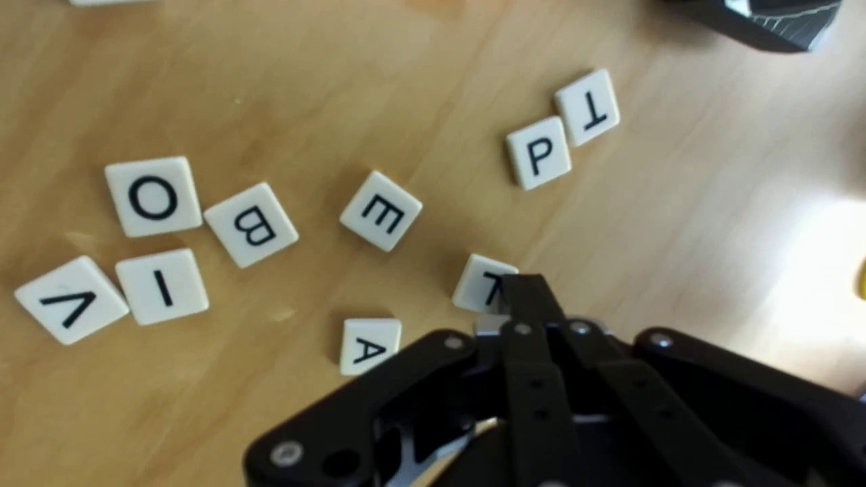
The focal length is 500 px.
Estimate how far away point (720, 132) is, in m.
0.185
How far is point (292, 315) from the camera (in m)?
0.153
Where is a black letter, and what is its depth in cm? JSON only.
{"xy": [143, 180], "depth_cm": 12.4}
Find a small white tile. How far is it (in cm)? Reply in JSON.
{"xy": [70, 298], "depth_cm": 12.7}
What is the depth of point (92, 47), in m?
0.115
